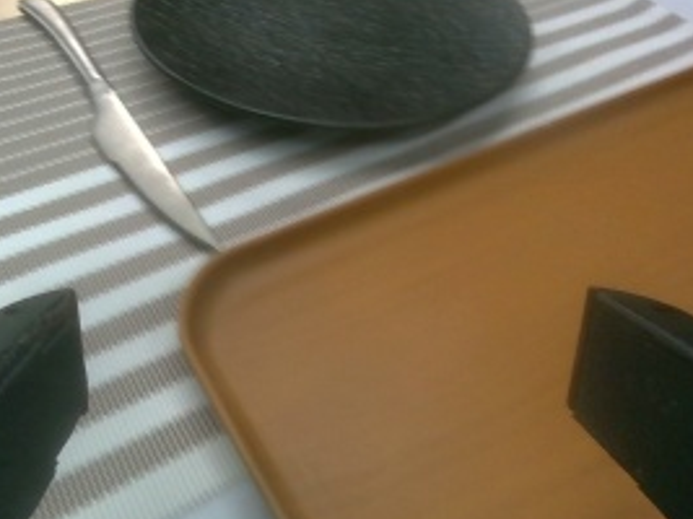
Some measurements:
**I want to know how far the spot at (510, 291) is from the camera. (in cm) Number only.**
21.8

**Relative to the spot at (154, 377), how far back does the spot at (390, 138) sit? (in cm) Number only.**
9.5

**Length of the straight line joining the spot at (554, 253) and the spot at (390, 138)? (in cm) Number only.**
8.9

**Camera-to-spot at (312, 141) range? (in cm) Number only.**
26.3

